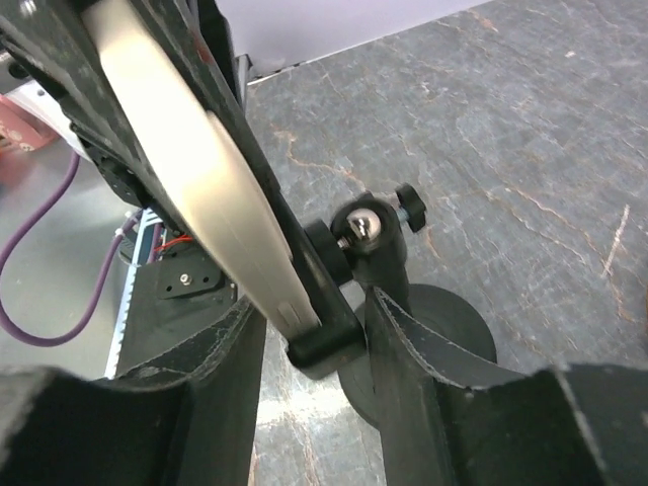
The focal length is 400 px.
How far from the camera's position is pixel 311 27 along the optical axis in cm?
58.6

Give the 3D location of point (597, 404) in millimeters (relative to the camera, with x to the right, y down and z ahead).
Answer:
(23, 13, 32)

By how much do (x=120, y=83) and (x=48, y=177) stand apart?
63.8cm

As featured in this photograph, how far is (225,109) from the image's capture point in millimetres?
84

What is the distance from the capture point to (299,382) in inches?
12.02

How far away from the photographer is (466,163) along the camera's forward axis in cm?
37.3

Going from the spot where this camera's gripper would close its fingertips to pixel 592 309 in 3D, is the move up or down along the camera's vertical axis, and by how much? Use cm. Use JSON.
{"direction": "down", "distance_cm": 2.5}

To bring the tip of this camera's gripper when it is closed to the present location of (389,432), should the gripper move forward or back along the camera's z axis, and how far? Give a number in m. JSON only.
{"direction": "back", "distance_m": 0.043}

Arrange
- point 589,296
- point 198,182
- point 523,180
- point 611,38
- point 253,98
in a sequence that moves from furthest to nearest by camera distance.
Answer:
point 253,98, point 611,38, point 523,180, point 589,296, point 198,182

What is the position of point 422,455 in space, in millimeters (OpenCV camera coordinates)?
(18, 39, 72)

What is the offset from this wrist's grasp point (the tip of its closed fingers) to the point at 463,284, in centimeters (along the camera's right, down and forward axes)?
(11.3, 1.1, 16.1)

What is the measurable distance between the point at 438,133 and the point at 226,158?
0.383 meters

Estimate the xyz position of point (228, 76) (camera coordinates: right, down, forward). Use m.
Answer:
(-0.028, -0.051, 0.119)

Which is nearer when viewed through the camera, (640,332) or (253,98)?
(640,332)

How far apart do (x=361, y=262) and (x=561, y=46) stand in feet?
1.392

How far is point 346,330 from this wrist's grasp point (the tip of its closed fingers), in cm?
4.4

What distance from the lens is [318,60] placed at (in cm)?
54.6

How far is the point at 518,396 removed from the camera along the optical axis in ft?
0.135

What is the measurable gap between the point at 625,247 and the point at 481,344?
13.1 cm

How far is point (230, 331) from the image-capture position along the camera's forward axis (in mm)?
101

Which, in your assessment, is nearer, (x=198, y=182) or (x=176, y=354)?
(x=198, y=182)

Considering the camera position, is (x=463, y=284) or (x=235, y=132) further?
(x=463, y=284)

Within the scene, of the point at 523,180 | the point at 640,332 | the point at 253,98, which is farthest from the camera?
the point at 253,98

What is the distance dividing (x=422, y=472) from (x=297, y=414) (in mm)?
238

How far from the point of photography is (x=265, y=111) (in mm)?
515

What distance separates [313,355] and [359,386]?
0.634 ft

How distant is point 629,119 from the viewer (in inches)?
13.63
